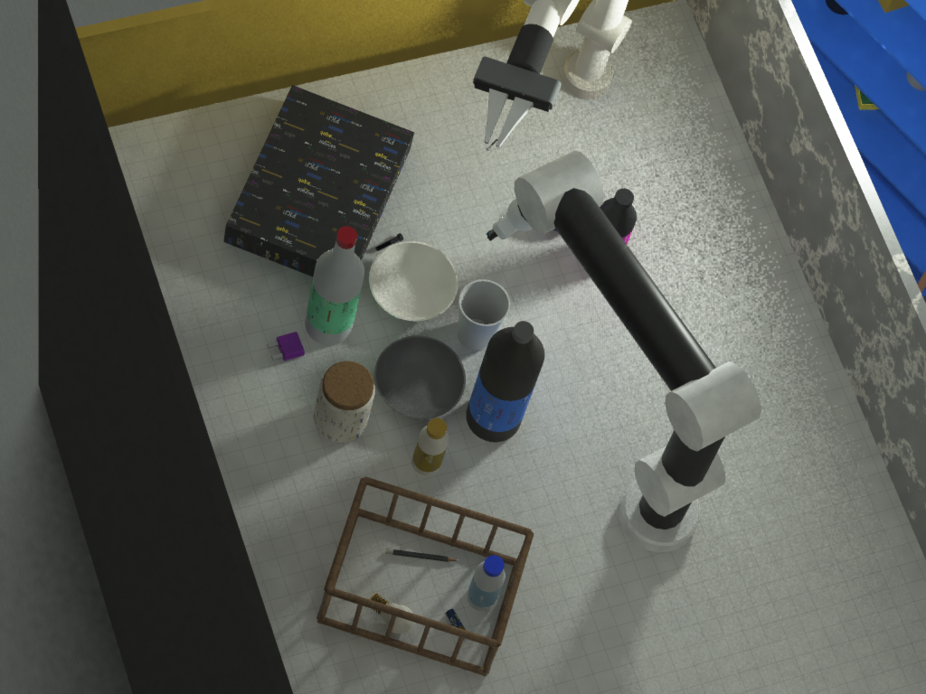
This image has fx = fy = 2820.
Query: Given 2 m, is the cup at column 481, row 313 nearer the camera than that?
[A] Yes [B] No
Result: [B]
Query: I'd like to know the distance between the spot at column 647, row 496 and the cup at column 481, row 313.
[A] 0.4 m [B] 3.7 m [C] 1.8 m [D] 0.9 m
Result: [A]
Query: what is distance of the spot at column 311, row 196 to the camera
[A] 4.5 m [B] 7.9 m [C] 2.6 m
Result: [A]
